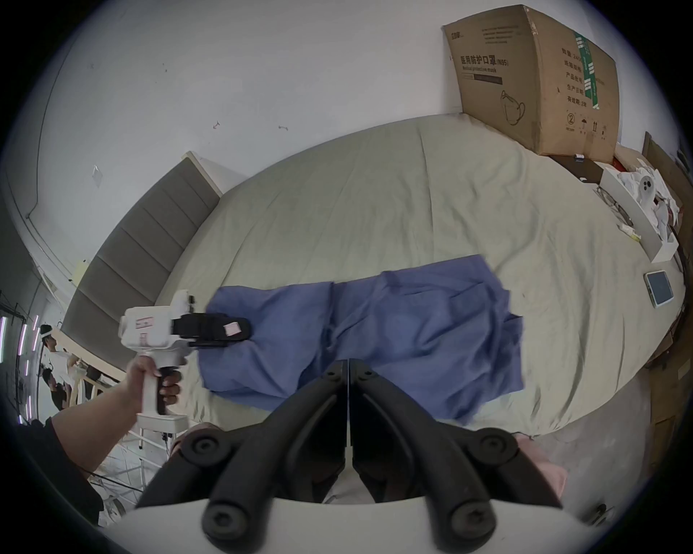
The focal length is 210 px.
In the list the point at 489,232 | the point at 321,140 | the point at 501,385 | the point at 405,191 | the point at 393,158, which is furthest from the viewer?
the point at 321,140

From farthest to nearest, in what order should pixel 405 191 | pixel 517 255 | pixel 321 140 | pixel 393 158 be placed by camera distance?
pixel 321 140
pixel 393 158
pixel 405 191
pixel 517 255

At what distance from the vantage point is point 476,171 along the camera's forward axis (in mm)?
383

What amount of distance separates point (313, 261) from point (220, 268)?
321 mm

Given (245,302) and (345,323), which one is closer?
(345,323)

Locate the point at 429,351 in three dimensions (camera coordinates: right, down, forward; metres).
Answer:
(0.095, 0.086, 0.215)

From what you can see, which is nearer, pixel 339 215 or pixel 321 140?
pixel 339 215

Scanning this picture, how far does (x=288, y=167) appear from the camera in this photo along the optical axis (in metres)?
0.820

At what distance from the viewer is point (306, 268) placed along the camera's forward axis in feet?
1.227

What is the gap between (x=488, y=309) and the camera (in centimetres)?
21.1

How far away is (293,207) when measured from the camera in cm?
54.6

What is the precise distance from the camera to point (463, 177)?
1.252ft

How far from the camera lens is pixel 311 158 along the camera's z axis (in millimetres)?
783

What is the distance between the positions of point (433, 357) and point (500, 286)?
0.136m

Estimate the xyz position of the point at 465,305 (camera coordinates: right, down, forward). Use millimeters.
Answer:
(149, 35, 229)

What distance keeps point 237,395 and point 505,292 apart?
1.377 ft

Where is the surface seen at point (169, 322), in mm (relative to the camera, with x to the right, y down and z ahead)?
(-265, 68, 228)

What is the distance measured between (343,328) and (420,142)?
0.636 m

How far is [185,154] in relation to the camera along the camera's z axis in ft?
2.795

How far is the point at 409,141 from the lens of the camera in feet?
1.922

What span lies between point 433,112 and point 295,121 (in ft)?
2.305

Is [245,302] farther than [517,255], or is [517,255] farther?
[245,302]

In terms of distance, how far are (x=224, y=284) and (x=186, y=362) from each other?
0.235 m
